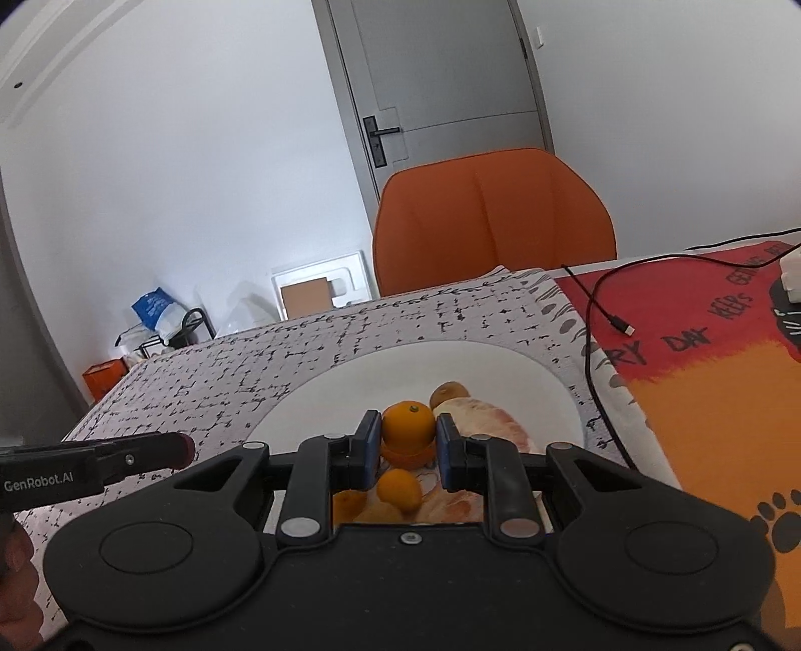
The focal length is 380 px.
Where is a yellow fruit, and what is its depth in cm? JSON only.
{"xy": [451, 389], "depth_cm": 24.0}
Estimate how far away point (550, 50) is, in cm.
108.1
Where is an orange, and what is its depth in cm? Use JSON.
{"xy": [399, 489], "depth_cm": 18.2}
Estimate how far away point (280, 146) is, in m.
1.472
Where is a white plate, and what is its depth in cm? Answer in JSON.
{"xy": [332, 403], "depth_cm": 26.7}
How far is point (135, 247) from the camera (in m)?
1.654
